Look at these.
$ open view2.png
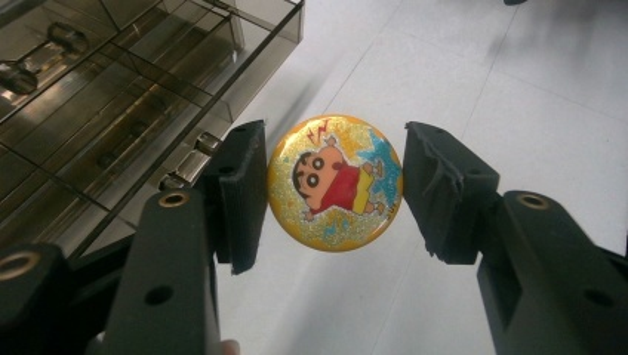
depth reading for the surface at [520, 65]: 0.254 metres
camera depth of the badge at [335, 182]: 0.092 metres
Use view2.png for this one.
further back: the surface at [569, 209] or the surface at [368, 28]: the surface at [368, 28]
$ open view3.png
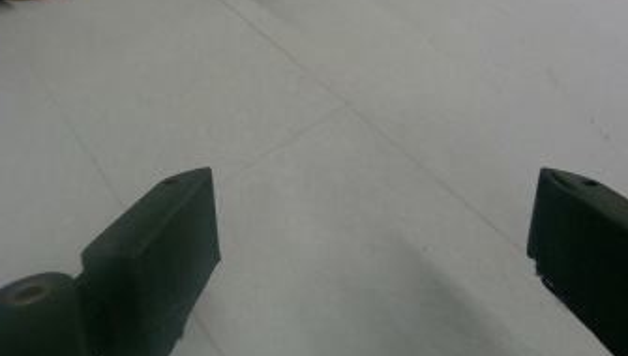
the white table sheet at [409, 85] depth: 0.177 metres
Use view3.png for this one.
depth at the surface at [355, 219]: 0.141 metres
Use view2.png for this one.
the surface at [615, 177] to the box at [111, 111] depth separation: 0.032 metres
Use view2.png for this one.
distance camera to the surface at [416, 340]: 0.161 metres
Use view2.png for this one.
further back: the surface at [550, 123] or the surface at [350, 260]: the surface at [550, 123]
